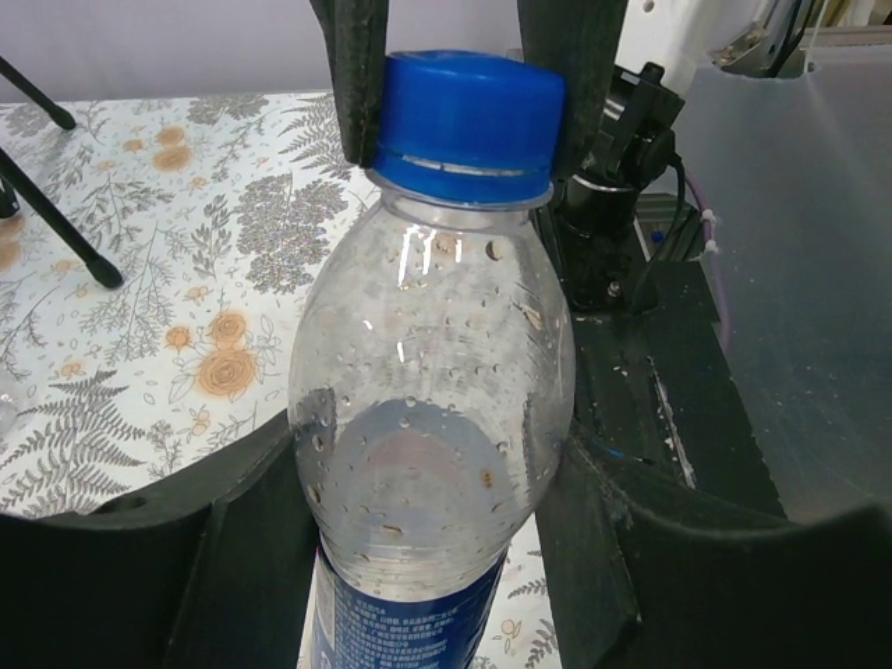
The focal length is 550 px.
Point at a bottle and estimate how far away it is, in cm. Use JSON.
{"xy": [432, 386], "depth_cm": 9.3}
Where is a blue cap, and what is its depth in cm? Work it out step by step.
Position in the image: (468, 131)
Endpoints: (380, 115), (557, 139)
Apparent span = sqrt((557 - 380)^2 + (139 - 115)^2) = 179 px
Physical span: about 2.7 cm
Depth = focal length * physical span / apparent span = 550 * 2.7 / 179 = 8.3 cm
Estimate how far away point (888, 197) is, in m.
0.50
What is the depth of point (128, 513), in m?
0.07
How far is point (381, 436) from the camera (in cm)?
9.6
